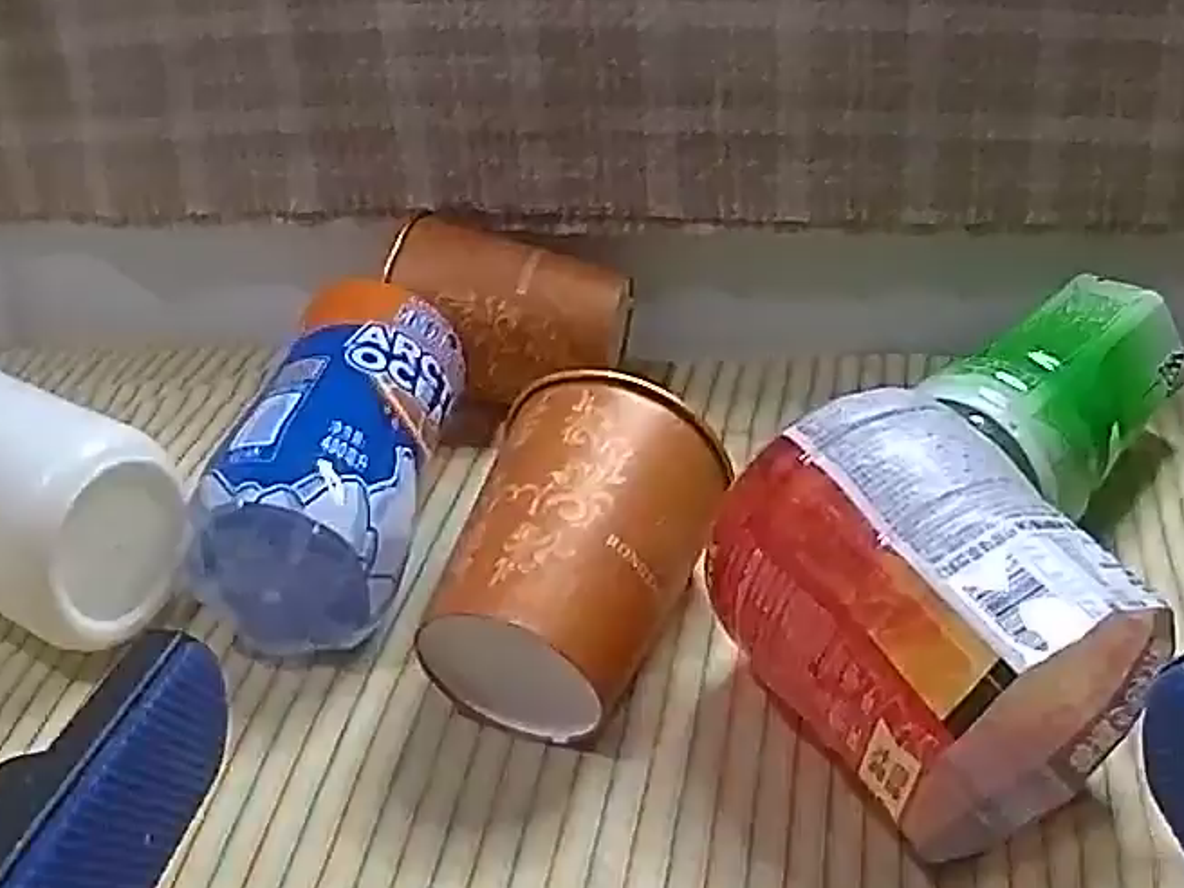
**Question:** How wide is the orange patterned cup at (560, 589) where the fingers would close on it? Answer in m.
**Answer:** 0.060 meters, roughly.

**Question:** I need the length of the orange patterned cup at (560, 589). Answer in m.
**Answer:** around 0.103 meters

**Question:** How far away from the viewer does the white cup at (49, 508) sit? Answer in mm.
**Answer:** Estimated at 272 millimeters.

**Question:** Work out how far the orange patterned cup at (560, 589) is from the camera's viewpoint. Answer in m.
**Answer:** Roughly 0.266 meters.

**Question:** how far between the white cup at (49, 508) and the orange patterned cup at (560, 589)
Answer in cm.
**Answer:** Estimated: 14.7 centimeters.

